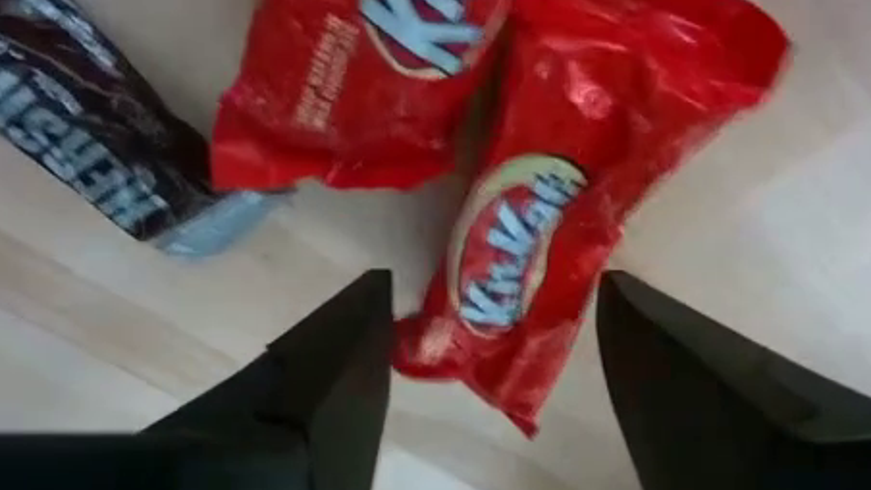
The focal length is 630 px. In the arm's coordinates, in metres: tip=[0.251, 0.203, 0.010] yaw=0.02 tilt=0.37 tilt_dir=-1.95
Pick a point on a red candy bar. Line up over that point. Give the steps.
Red candy bar: at (644, 51)
Where the gripper would land: (511, 306)
Offset right in the image ≈ 0.013 m
Offset up in the image ≈ 0.051 m
Image right, in the arm's axes = (cos(yaw), sin(yaw)) = (cos(0.02), sin(0.02)) = (1.000, 0.020)
Image up, in the arm's axes = (-sin(yaw), cos(yaw)) = (-0.020, 1.000)
Move = offset right · image right + offset up · image up = 0.013 · (1.000, 0.020) + 0.051 · (-0.020, 1.000) = (0.012, 0.051) m
New position = tip + move = (0.251, 0.203) + (0.012, 0.051) = (0.263, 0.254) m
Distance to move = √(0.012² + 0.051²) = 0.052 m
Lined up before moving (within 0.02 m)? 0.052 ≥ 0.02, so no
